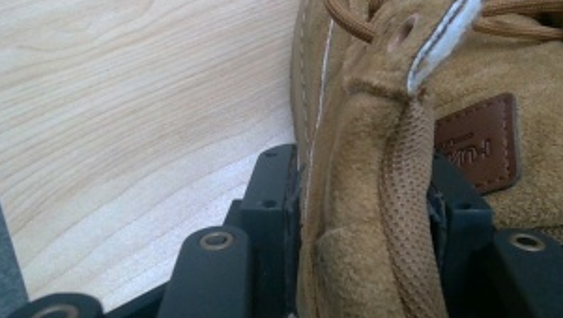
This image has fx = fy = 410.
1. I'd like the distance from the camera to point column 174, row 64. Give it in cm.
23.7 cm, roughly.
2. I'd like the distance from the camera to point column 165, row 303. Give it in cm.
6.3 cm, roughly.
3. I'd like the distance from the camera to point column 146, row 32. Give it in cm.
24.4 cm, roughly.
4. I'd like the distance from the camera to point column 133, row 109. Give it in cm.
22.8 cm, roughly.
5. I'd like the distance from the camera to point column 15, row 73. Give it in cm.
23.8 cm, roughly.
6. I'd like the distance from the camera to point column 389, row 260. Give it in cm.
7.1 cm, roughly.
